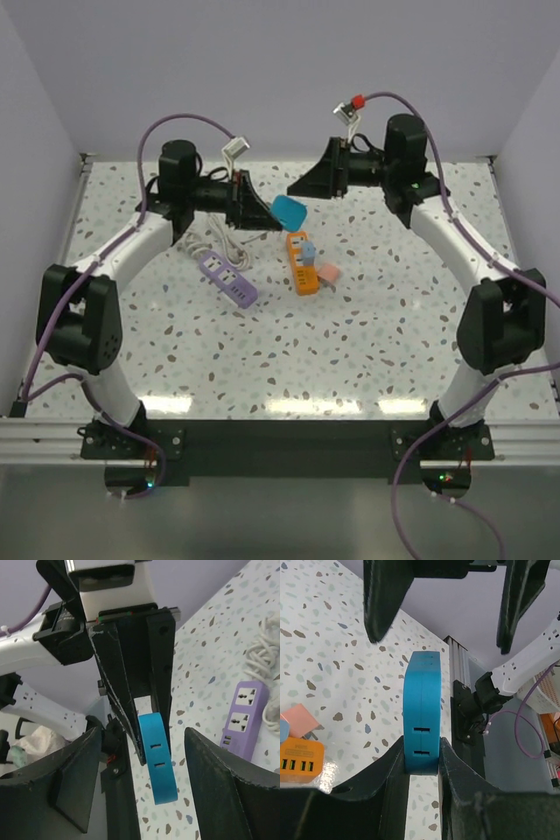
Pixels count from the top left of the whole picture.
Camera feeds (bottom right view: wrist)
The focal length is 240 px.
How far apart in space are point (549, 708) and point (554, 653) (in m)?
0.636

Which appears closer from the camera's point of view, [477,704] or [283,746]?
[283,746]

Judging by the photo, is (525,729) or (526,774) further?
(525,729)

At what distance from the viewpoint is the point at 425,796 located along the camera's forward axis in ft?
1.486

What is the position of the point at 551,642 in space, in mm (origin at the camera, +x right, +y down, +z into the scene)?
(245, -108, 422)

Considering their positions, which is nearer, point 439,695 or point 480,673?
point 439,695

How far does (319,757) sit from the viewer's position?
331 millimetres

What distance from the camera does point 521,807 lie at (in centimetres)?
3.1

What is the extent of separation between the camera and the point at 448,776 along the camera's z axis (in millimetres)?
83

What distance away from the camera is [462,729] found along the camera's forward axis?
0.613m

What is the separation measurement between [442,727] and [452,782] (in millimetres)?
508

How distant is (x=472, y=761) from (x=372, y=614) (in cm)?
53.9

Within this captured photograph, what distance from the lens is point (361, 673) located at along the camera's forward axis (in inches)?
19.39

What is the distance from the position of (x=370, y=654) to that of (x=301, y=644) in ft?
0.471

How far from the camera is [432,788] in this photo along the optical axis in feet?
1.554

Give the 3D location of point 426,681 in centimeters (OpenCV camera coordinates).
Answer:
(0.3, -0.8, 10.3)

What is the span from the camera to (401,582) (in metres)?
0.129

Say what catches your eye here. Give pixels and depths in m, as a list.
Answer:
- blue plug (422, 708): 0.102 m
